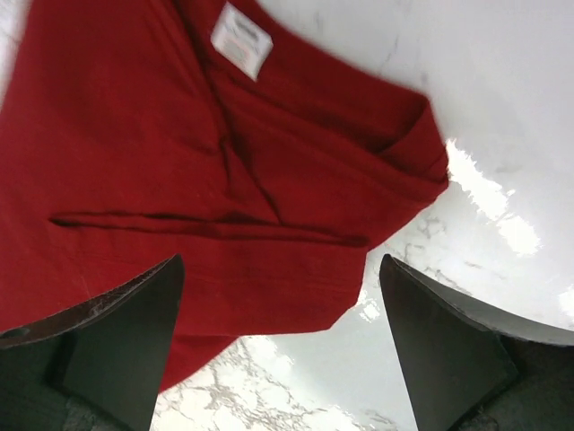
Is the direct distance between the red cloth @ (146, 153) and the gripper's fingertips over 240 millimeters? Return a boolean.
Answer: false
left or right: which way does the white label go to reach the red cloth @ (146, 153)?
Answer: left
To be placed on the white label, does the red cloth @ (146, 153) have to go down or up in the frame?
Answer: up
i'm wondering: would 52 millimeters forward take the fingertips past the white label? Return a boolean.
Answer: false
